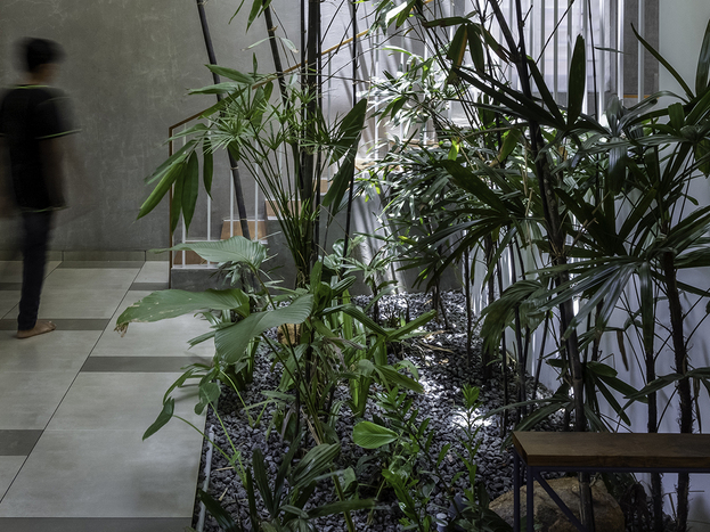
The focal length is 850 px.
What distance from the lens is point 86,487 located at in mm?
2857

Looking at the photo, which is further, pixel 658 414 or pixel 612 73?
pixel 612 73

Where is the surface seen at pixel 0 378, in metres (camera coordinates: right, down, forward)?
(-1.64, 0.52, 3.85)

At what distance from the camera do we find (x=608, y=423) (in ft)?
9.69

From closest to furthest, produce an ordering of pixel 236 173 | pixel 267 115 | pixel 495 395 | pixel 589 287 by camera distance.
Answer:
pixel 589 287 < pixel 267 115 < pixel 236 173 < pixel 495 395

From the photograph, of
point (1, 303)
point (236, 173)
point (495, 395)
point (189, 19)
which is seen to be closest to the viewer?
point (236, 173)

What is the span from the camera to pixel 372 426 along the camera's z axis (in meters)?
2.34

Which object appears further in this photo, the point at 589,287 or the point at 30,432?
the point at 30,432

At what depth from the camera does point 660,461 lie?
1.70 metres

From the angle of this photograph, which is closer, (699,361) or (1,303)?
(699,361)

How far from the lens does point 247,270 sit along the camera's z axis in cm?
425

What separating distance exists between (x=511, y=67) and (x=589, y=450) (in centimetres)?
248

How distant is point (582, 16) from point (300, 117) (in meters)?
1.33

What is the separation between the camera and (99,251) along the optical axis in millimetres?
6690

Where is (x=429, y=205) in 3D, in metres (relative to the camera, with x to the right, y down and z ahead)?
(0.26, -0.23, 3.13)

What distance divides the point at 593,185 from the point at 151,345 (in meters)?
2.95

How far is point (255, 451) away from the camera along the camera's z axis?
191 centimetres

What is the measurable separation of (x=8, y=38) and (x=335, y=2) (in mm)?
2601

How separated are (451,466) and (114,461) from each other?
117cm

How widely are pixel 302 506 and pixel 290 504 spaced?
0.26 m

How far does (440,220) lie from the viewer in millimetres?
3056

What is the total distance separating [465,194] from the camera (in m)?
2.71

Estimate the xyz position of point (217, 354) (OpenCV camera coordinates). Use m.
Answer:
(-0.31, 0.19, 1.92)
